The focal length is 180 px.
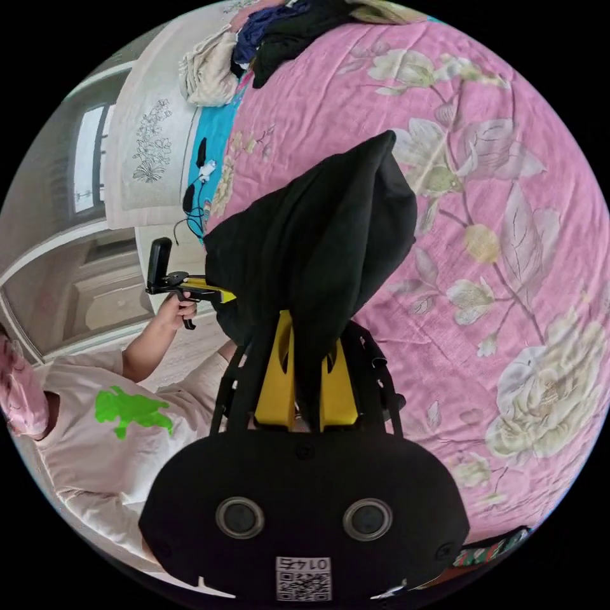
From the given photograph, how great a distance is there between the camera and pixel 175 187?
727 millimetres

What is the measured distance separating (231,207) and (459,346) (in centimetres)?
58.1

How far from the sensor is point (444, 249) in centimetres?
14.4

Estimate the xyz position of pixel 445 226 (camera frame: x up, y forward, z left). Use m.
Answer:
(0.085, 0.136, -0.141)

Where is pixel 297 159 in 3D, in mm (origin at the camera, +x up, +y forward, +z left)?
(252, 234, 15)

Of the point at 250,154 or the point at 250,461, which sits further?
the point at 250,154

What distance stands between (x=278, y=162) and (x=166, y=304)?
378mm

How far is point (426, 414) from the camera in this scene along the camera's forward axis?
184mm

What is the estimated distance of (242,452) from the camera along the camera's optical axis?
4.2 cm

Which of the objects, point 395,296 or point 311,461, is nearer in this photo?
point 311,461

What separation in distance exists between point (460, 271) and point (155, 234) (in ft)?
5.414

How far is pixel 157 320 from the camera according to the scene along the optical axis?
1.090ft

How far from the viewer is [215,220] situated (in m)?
0.525

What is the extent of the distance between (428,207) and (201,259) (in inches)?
70.37

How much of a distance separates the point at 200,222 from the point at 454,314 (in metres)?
0.998

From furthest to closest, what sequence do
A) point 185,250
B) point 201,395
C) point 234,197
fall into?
point 185,250, point 201,395, point 234,197

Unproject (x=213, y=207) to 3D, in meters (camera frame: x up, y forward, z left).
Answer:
(0.376, 0.534, 0.339)

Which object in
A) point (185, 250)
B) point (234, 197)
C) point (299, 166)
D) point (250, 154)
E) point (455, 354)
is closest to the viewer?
point (455, 354)

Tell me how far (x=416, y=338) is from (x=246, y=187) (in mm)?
470

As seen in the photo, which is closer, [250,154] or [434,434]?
[434,434]

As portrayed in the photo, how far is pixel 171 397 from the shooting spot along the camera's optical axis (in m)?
0.461

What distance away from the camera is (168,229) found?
104.3 cm

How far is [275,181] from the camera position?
288 millimetres
